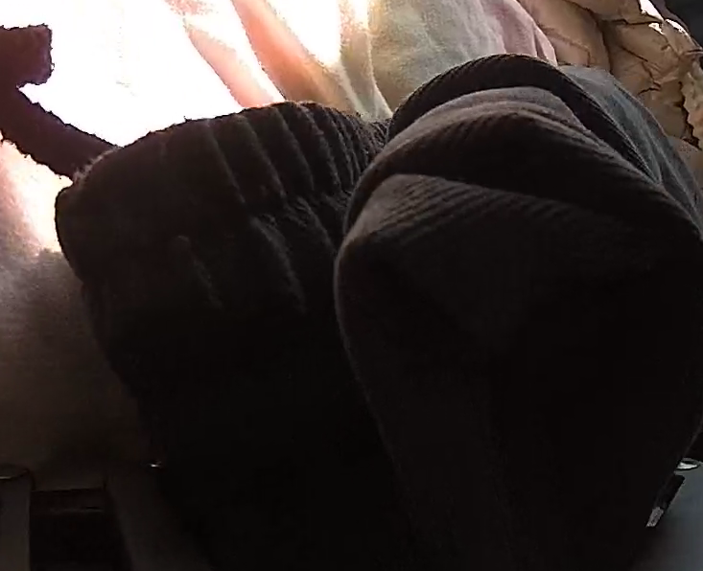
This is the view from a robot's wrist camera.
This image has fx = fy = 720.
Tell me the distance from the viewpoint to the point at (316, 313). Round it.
9 cm

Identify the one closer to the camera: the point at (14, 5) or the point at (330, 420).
The point at (330, 420)

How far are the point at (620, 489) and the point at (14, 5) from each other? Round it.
16 cm

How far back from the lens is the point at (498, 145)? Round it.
8 cm

